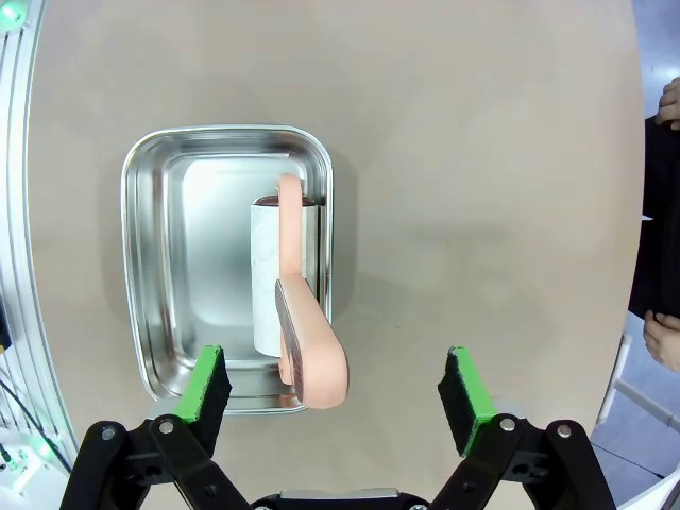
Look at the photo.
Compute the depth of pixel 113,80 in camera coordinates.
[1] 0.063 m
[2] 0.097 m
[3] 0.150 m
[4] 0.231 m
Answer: 4
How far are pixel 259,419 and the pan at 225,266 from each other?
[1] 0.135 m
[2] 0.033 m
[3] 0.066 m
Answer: 1
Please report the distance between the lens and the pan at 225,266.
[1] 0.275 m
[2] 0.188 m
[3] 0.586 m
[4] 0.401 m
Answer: 1
